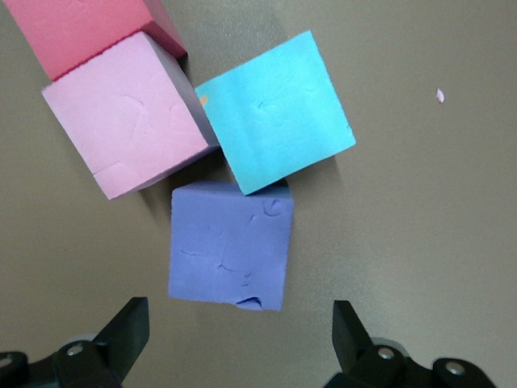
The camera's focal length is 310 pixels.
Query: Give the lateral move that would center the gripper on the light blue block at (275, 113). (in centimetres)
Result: 1.8 centimetres right to line up with the light blue block at (275, 113).
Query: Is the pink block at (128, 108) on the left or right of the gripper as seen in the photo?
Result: That's left.
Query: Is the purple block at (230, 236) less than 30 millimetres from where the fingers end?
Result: no
